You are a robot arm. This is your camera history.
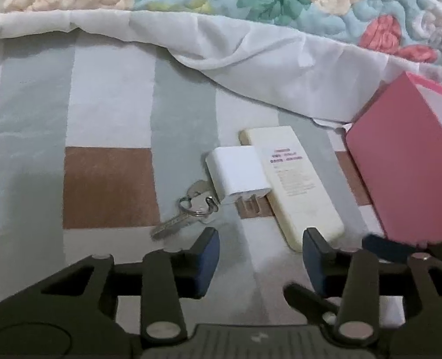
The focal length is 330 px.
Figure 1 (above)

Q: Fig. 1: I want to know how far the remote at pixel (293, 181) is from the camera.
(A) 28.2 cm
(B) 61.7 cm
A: (A) 28.2 cm
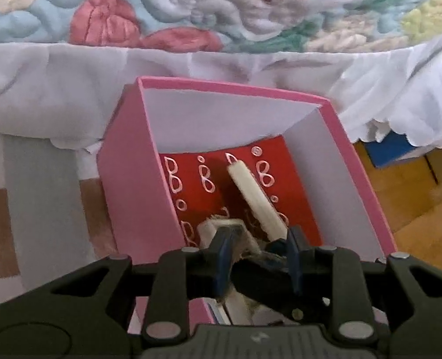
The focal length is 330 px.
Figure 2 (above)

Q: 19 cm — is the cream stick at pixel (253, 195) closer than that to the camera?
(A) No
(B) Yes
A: (A) No
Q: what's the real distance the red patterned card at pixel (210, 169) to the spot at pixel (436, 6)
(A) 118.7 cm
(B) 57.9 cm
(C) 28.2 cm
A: (C) 28.2 cm
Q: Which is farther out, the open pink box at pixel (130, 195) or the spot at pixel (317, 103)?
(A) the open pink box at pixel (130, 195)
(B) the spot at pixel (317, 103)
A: (B) the spot at pixel (317, 103)
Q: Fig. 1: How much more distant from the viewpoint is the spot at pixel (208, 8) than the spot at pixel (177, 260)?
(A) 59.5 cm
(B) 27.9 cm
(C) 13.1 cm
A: (C) 13.1 cm
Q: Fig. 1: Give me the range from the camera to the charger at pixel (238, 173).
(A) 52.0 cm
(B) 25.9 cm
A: (B) 25.9 cm
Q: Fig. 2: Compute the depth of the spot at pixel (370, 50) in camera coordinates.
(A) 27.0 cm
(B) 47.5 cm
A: (A) 27.0 cm
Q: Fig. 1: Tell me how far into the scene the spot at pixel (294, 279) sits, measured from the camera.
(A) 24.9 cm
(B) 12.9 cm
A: (A) 24.9 cm
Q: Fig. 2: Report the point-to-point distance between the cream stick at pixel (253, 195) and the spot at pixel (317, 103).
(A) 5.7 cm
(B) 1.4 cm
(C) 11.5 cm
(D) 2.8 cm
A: (C) 11.5 cm
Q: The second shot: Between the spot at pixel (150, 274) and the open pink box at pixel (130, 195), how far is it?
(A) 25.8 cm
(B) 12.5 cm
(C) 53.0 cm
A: (B) 12.5 cm
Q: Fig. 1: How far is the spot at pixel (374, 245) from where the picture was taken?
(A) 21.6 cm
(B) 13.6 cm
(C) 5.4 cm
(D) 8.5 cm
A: (A) 21.6 cm
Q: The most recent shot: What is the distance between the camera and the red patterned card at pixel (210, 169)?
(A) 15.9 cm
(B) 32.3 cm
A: (B) 32.3 cm
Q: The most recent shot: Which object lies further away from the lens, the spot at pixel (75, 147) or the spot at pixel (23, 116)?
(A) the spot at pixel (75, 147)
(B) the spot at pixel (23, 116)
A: (A) the spot at pixel (75, 147)
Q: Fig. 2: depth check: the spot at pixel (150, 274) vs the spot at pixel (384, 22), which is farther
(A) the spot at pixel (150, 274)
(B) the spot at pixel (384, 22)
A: (B) the spot at pixel (384, 22)
